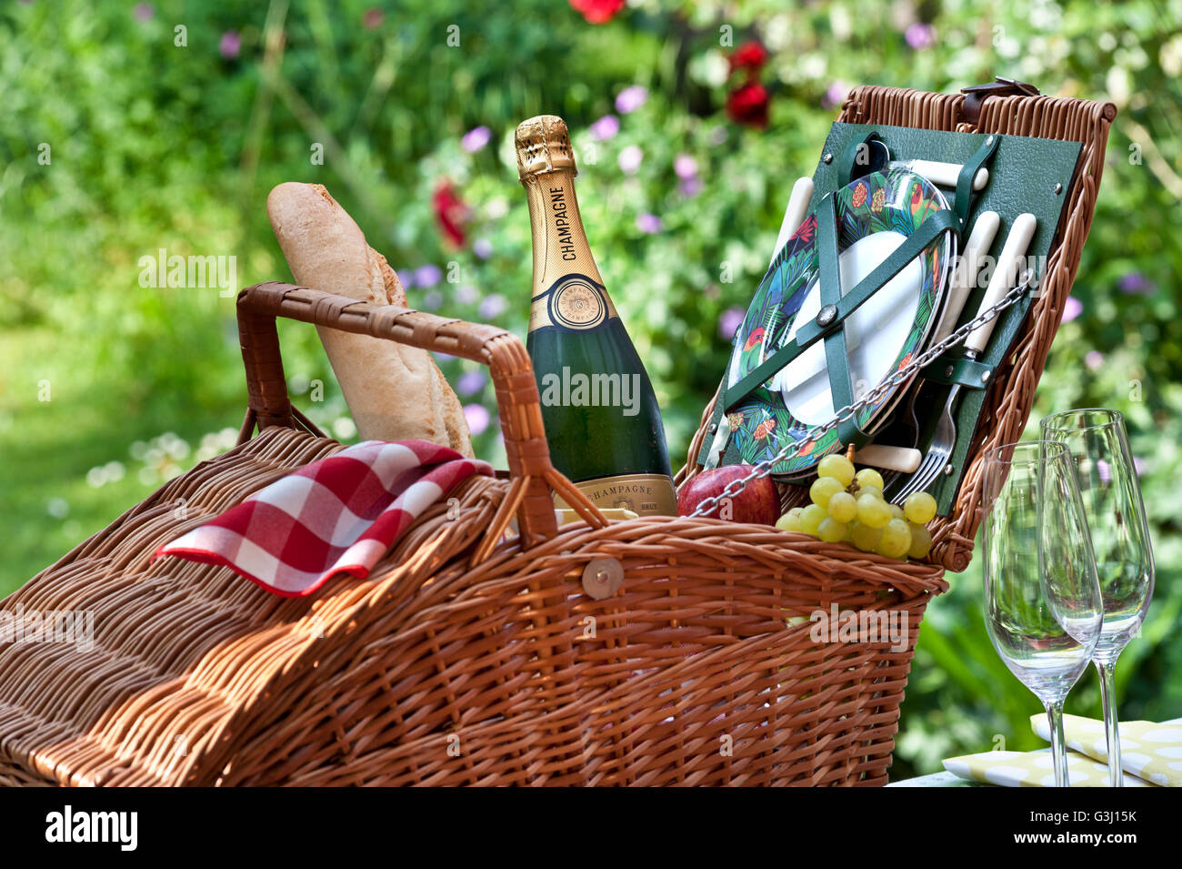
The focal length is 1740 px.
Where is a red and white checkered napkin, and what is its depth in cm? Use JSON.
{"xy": [327, 514], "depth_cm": 86.5}
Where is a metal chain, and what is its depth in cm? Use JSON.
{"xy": [871, 394], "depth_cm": 99.8}
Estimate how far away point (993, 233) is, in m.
1.027
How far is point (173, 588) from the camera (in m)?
0.919
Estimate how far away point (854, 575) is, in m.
0.916
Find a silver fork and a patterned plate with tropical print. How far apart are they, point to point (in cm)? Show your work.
Silver fork: at (970, 351), depth: about 100.5 cm
Patterned plate with tropical print: at (864, 330), depth: about 107.0 cm
Gap across the image: about 5.4 cm
Depth gap = 107.0 - 100.5 = 6.5 cm
Straight-line distance = sqrt(gap across the image^2 + depth gap^2) = sqrt(5.4^2 + 6.5^2) = 8.5 cm
